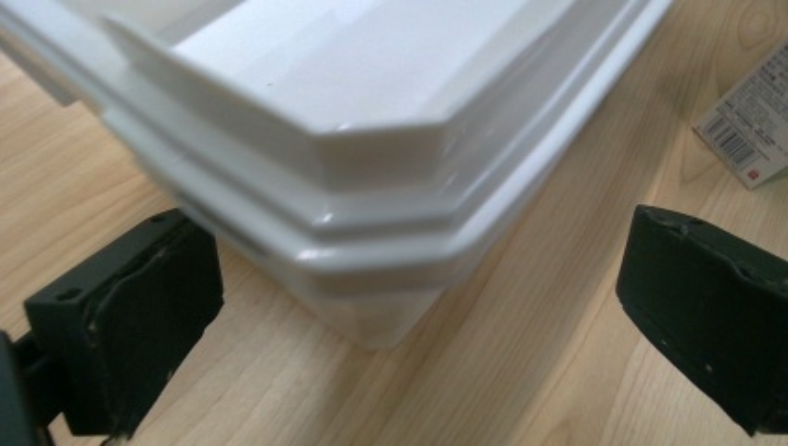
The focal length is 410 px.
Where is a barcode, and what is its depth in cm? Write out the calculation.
Pixel: (729, 142)
Endpoints: (710, 121), (748, 162)
Apparent size = √((748 - 710)² + (162 - 121)²) = 56 px
Physical size ≈ 2.8 cm
Distance = focal length × physical size / apparent size = 410 × 2.8 / 56 = 20.5 cm
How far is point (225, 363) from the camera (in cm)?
16.6
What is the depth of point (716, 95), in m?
0.242
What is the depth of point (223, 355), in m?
0.167
